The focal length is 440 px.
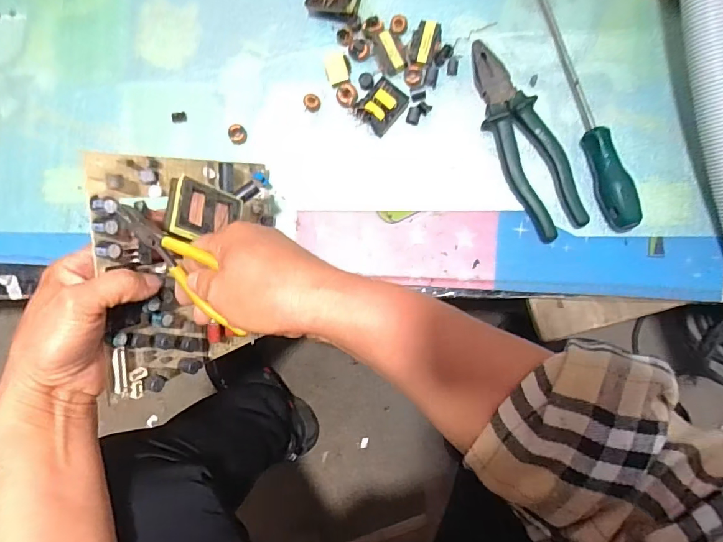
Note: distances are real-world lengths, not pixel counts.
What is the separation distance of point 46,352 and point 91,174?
117 mm

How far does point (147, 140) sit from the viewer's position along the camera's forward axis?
0.477 meters

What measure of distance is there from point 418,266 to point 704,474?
28.0 cm

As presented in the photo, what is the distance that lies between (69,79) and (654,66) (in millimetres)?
610

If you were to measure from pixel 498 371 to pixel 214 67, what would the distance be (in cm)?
43.2

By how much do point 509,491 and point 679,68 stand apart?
16.24 inches

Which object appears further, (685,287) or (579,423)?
(685,287)

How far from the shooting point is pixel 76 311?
0.888 ft

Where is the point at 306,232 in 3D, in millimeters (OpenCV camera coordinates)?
(-57, -40, 454)

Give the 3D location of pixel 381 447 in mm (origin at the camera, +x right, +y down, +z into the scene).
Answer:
(33, 295, 732)

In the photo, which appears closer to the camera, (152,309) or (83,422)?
(83,422)

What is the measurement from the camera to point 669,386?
0.204 metres

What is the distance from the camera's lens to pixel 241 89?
466 mm

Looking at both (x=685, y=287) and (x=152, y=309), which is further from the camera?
(x=685, y=287)

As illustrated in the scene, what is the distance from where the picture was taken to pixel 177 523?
0.333 meters

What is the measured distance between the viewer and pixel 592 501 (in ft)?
0.633

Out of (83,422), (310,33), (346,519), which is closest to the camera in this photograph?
(83,422)

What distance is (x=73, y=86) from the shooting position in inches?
19.35

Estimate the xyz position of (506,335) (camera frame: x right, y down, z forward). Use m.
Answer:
(0.078, 0.035, 0.234)

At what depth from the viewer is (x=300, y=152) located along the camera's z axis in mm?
462

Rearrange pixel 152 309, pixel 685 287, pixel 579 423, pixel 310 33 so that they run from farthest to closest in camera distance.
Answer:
pixel 310 33
pixel 685 287
pixel 152 309
pixel 579 423

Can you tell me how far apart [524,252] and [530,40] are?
8.12 inches

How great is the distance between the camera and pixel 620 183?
15.41 inches
